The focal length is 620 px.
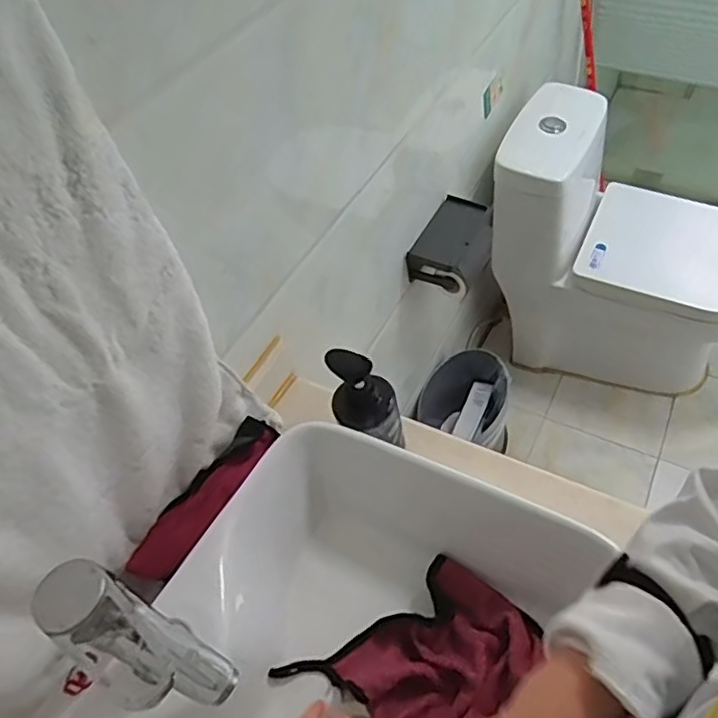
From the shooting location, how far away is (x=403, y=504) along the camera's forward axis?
647mm

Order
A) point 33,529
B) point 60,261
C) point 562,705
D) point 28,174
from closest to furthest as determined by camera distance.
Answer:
point 562,705 → point 28,174 → point 60,261 → point 33,529

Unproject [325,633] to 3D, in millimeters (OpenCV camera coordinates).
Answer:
(-27, 268, 640)

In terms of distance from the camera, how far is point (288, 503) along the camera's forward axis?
656mm

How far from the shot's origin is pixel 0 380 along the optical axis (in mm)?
471

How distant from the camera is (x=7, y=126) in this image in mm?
405

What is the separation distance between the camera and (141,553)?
2.249 feet

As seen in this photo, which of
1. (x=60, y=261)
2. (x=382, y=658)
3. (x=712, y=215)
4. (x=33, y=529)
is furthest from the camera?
(x=712, y=215)

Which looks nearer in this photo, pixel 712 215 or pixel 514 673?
pixel 514 673

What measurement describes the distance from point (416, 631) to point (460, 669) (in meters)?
0.05

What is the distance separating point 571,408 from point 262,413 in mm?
990

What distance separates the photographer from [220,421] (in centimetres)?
75.6

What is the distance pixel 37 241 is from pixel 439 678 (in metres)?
0.49

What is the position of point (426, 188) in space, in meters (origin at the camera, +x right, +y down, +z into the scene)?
(0.134, -0.329, 1.167)

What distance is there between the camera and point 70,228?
47.0cm

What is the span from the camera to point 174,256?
568mm

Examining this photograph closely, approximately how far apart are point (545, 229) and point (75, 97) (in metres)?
0.99

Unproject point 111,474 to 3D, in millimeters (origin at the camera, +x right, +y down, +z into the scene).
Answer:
(-219, 103, 610)

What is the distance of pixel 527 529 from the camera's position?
0.58m

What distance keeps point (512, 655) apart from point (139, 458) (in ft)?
1.30

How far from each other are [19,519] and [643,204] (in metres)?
1.36

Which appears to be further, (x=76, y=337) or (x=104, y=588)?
(x=76, y=337)

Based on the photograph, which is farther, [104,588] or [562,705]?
[104,588]
